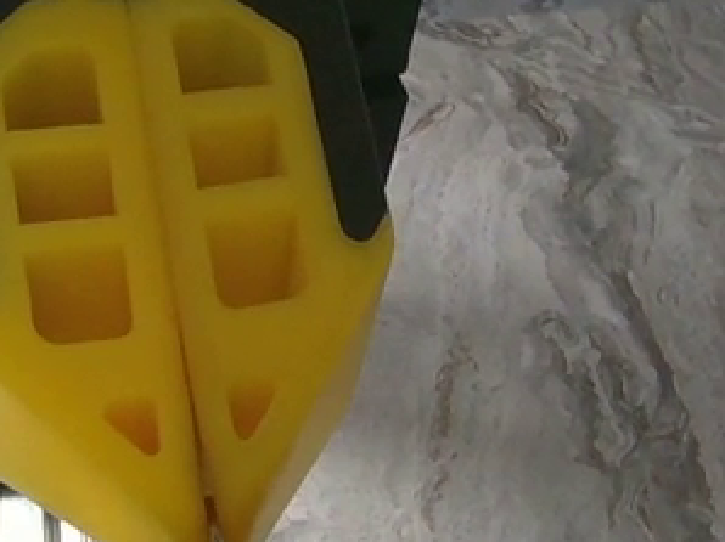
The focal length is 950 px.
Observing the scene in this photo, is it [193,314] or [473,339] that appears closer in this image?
[193,314]

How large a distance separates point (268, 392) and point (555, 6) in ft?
2.713

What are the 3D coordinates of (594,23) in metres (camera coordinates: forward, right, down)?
(0.787, 0.185, -0.200)

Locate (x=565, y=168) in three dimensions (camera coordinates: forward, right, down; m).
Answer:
(0.662, 0.135, -0.069)

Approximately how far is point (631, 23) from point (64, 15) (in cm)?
75.0

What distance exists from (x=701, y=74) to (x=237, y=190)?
0.715 m

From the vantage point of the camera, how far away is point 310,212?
103 mm

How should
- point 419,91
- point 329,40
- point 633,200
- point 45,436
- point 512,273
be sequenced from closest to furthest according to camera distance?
point 45,436, point 329,40, point 512,273, point 633,200, point 419,91

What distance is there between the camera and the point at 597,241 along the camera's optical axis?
62.0cm

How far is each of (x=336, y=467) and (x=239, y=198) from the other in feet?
1.325

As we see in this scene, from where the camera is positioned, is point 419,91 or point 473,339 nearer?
point 473,339

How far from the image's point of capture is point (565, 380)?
54.3 cm

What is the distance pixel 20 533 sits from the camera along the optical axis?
0.448 m

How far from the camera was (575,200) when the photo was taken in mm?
642

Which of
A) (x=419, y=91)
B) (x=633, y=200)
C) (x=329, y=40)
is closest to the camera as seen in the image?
(x=329, y=40)

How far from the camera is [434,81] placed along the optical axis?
2.344 ft

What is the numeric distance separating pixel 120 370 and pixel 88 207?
20 mm

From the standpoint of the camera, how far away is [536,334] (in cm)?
56.4

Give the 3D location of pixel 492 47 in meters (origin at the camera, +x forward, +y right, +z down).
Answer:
(0.752, 0.099, -0.174)

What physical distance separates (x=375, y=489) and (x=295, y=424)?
1.311 ft

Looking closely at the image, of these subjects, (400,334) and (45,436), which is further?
(400,334)

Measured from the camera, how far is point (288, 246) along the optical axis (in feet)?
0.343

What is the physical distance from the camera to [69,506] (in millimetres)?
101
